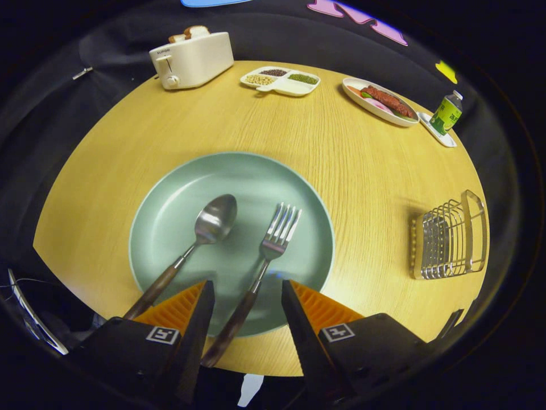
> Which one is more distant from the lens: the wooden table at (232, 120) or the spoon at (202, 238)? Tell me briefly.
The wooden table sits farther back.
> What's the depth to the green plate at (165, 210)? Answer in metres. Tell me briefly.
Around 0.182 m.
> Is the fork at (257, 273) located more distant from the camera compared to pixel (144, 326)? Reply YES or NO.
YES
